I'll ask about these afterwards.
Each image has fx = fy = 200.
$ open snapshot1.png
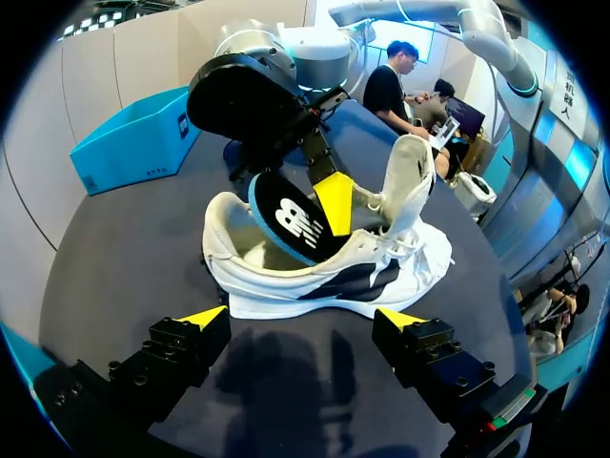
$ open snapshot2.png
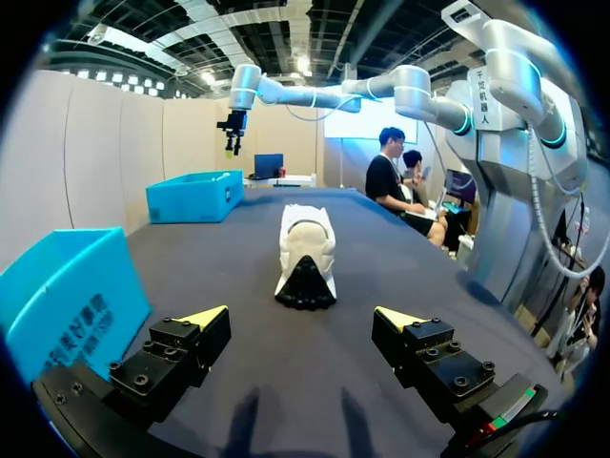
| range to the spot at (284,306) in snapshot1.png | 7.2 inches |
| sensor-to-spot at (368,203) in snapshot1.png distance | 7.0 inches |
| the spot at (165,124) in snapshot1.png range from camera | 10.5 inches |
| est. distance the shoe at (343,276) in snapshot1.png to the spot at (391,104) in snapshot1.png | 53.6 inches |
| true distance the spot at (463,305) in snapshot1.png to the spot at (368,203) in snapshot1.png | 8.9 inches |
